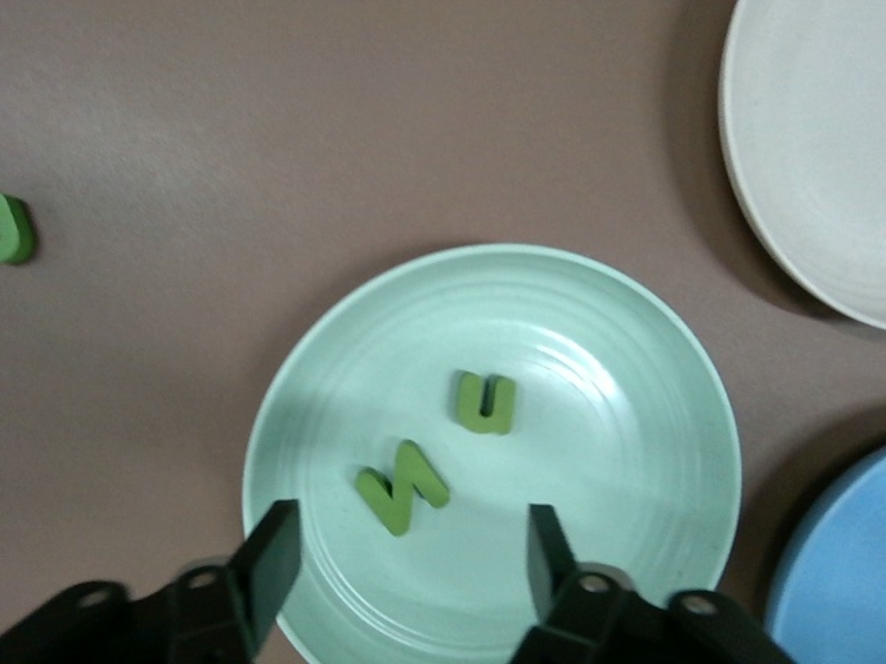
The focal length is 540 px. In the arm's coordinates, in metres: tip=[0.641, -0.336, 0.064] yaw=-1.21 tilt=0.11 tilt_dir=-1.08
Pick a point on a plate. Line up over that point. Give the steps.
Plate: at (623, 415)
Spot straight below the gripper: (406, 479)
Error right in the picture ≈ 0.094 m
Error up in the picture ≈ 0.022 m
Picture right, in the arm's axes = (cos(yaw), sin(yaw)) = (cos(-1.21), sin(-1.21)) = (0.353, -0.936)
Picture up, in the arm's axes = (-sin(yaw), cos(yaw)) = (0.936, 0.353)
Move = error right × picture right + error up × picture up = 0.094 × (0.353, -0.936) + 0.022 × (0.936, 0.353) = (0.054, -0.080) m
New position = tip + move = (0.641, -0.336) + (0.054, -0.080) = (0.695, -0.416) m
Length of the move = √(0.054² + (-0.080)²) = 0.097 m
Lined up before the move (within 0.02 m)? 0.097 ≥ 0.02, so no
